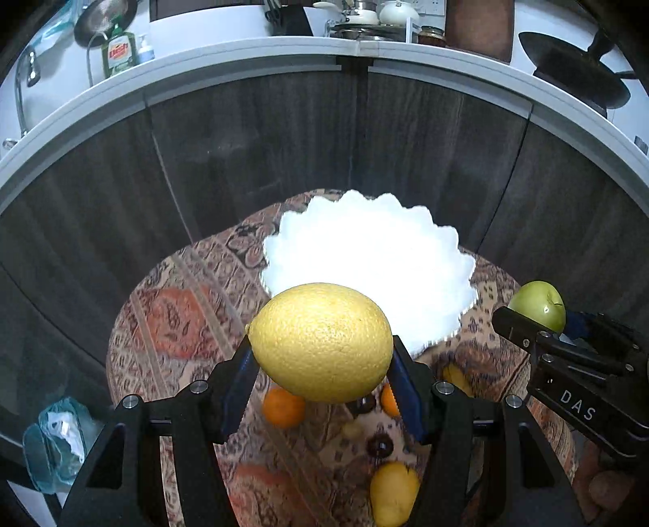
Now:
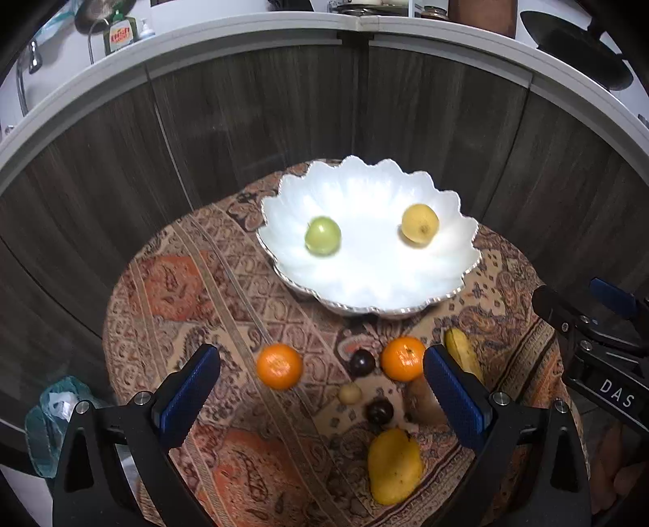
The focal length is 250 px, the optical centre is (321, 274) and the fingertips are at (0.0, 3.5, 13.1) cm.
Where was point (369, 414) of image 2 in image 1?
[371, 448]
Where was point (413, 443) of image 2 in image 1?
[412, 473]
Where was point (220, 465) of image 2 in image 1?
[231, 496]
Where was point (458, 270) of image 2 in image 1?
[455, 309]
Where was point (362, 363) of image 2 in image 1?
[363, 402]
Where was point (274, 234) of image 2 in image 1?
[276, 274]
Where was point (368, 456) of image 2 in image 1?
[370, 486]
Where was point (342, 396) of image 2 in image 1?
[345, 432]
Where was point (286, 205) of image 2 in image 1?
[288, 243]
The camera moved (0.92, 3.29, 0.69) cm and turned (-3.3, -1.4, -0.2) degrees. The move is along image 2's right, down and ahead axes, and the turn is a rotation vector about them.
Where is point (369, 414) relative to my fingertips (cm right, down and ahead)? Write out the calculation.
Same point in image 1: (371, 448)
Lens distortion: too large to triangulate
Depth ≈ 20.2 cm
Right of the camera ≈ 4.4 cm
Down from the camera ≈ 12.9 cm
Offset = (right, down, depth) - fingertips = (4.4, 12.9, 20.2) - (0.0, 3.5, 13.1) = (4.4, 9.4, 7.1) cm
Is that point where the fingertips would close? no
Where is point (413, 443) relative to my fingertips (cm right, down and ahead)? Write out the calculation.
Same point in image 1: (412, 473)
Lens distortion: too large to triangulate
Depth ≈ 16.9 cm
Right of the camera ≈ 7.9 cm
Down from the camera ≈ 14.5 cm
Offset = (right, down, depth) - fingertips = (7.9, 14.5, 16.9) - (0.0, 3.5, 13.1) = (7.9, 11.0, 3.8) cm
Is that point where the fingertips would close? no
